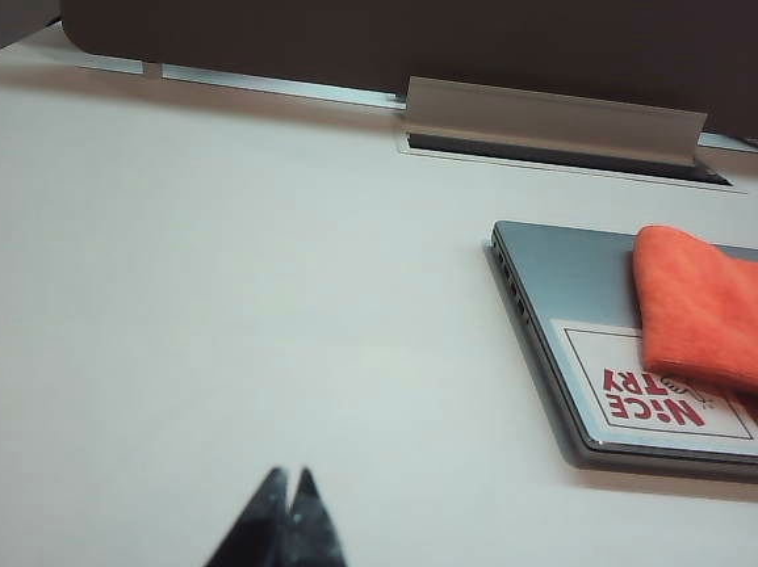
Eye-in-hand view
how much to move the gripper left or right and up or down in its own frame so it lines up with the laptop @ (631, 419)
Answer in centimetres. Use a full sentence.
The in-plane displacement from the gripper axis to the laptop @ (631, 419) amounts to 15.2 centimetres right and 14.3 centimetres down.
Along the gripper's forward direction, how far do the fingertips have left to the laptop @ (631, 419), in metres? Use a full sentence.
Moving straight along its axis, the tool tip reaches the level of the laptop @ (631, 419) after 0.164 metres.
